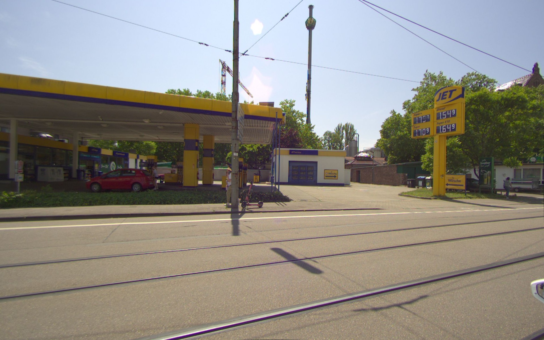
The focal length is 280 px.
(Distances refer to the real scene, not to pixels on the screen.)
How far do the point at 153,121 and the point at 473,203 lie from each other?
22537mm

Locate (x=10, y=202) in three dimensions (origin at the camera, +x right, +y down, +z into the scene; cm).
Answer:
(-1044, 117, 1104)

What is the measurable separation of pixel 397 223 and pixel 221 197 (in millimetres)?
8541

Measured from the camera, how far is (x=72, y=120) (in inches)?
858

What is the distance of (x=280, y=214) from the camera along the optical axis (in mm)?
10432

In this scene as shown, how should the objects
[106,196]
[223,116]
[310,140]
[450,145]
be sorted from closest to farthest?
[106,196]
[223,116]
[450,145]
[310,140]

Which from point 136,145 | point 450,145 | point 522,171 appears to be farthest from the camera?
point 136,145

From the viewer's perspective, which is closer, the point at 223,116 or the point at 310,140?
the point at 223,116

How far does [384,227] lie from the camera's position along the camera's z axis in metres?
8.14

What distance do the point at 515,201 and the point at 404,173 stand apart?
20.8 metres

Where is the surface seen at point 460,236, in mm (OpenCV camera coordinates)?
(4893, 1612, 7308)

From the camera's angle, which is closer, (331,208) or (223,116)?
(331,208)

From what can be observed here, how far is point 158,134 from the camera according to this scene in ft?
97.7

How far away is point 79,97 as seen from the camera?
552 inches

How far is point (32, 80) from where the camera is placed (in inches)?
524

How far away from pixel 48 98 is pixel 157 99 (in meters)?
5.76

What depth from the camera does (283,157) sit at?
3630 centimetres

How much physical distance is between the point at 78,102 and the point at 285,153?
24.1m

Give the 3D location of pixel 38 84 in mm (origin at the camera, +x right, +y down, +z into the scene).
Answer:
(-11263, -4050, 13337)

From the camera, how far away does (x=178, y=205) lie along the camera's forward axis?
470 inches

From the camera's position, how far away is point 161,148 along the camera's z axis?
5709cm

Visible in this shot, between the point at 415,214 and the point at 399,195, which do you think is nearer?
the point at 415,214

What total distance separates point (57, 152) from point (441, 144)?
39.9 m
